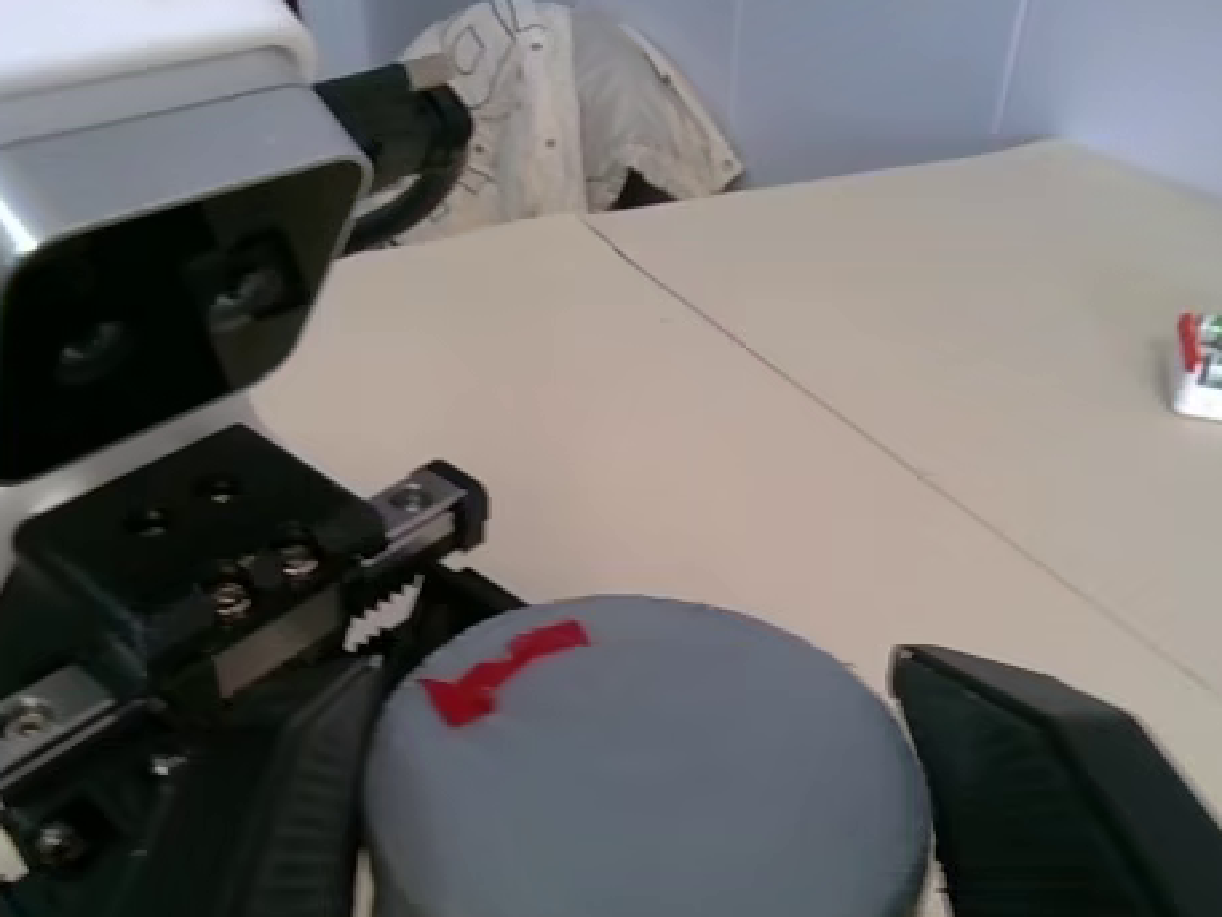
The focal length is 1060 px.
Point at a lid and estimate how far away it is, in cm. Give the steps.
Location: (643, 819)
Edge pixels: (370, 836), (929, 836)
Size in pixels = 929 - 370 = 559 px
Actual size ≈ 4.5 cm
Depth = focal length · actual size / size in pixels = 1060 · 4.5 / 559 = 8.5 cm
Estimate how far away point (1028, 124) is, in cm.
78.5
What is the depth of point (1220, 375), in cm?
43.9
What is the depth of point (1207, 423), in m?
0.446
